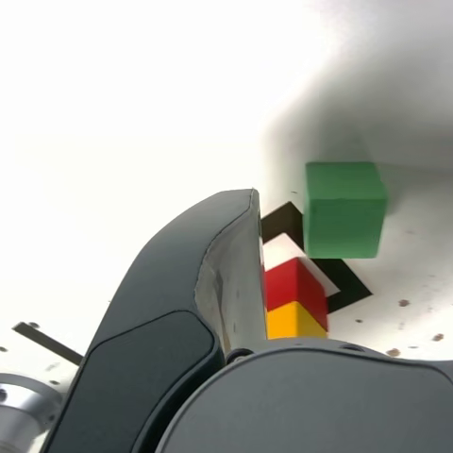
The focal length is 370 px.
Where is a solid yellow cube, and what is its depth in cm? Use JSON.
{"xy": [289, 321], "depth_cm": 22.6}
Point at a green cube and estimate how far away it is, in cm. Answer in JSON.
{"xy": [345, 200], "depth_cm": 18.4}
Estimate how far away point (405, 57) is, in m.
0.178
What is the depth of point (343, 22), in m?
0.171
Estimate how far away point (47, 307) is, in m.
0.316
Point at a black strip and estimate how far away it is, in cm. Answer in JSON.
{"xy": [285, 221], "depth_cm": 24.3}
